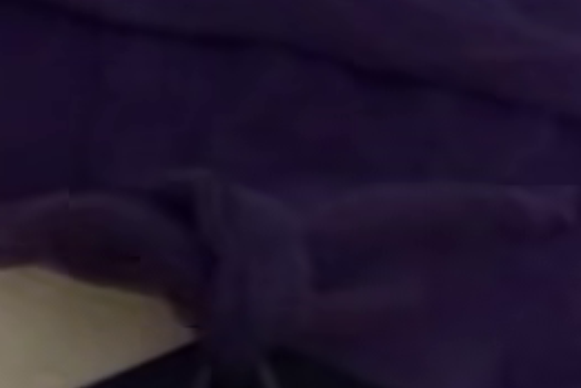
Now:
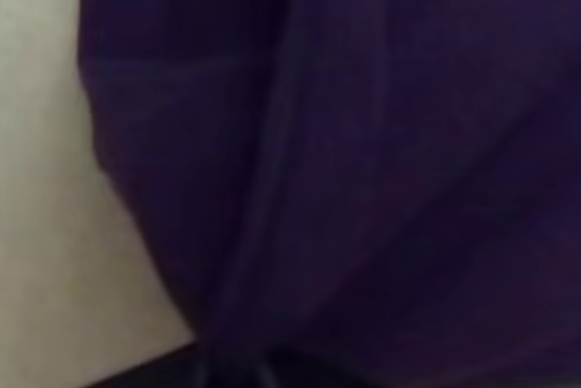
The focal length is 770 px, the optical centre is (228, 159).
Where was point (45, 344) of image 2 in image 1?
out of view
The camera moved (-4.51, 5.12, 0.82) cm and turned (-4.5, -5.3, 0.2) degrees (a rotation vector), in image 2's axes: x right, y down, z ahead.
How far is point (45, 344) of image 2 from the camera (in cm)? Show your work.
Same point in image 1: out of view, so can't triangulate
Estimated depth ≈ 17.5 cm
